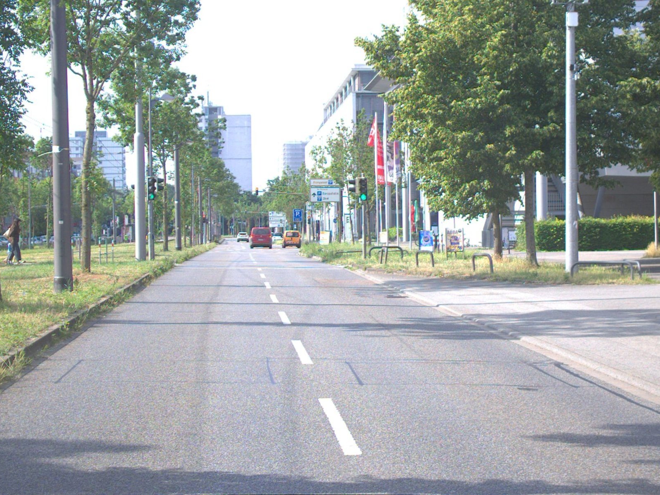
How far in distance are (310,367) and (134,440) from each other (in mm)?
5115

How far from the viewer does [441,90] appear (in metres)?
38.5

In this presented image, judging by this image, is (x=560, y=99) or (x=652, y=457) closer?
(x=652, y=457)

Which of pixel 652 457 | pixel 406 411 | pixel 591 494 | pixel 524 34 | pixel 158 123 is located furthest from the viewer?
pixel 158 123

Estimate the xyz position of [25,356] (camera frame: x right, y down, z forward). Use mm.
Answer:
(-3082, 1093, 14263)

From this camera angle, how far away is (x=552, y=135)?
37.8 m

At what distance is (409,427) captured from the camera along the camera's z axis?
1058 centimetres

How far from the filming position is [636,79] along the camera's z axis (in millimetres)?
38838

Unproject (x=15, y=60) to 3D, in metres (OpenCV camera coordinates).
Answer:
(-4.70, -2.77, 21.07)

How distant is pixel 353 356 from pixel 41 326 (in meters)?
3.99

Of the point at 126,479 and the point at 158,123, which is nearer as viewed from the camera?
the point at 126,479

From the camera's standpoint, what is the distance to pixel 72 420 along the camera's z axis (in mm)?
10841

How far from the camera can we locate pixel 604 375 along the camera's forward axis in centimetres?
1460

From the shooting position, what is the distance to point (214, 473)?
8637 mm

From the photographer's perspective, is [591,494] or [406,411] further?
[406,411]

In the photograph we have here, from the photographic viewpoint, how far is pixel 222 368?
1469 cm

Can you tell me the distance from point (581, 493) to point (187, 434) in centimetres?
315

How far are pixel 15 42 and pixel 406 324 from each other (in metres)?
7.14

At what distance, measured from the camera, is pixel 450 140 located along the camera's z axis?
131ft

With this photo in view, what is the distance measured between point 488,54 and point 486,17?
2.52 meters

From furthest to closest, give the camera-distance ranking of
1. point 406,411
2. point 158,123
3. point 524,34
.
1. point 158,123
2. point 524,34
3. point 406,411

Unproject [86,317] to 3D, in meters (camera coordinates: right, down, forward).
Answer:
(-3.42, 0.98, 19.74)

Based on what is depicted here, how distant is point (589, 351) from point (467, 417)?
18.9 feet
